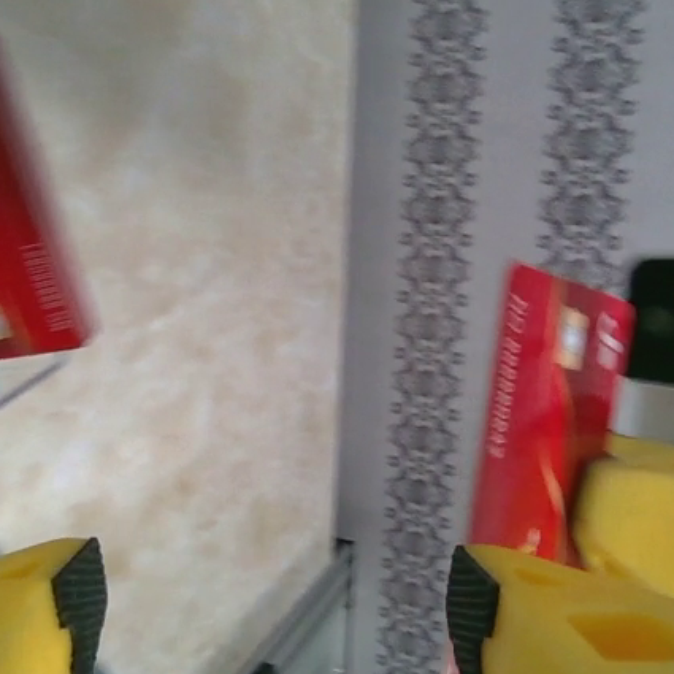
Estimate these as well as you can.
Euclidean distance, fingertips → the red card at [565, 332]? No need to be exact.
3 inches
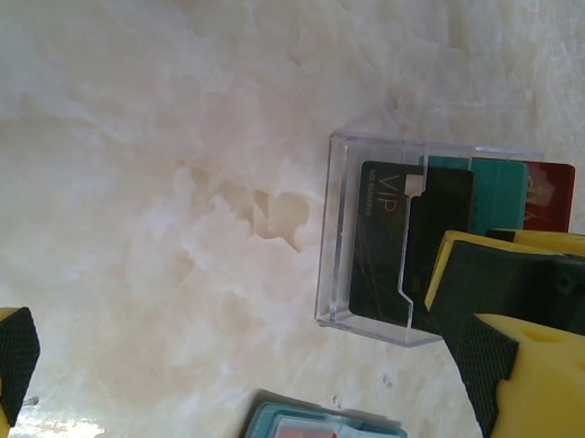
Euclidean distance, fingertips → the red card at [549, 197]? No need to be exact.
9 inches
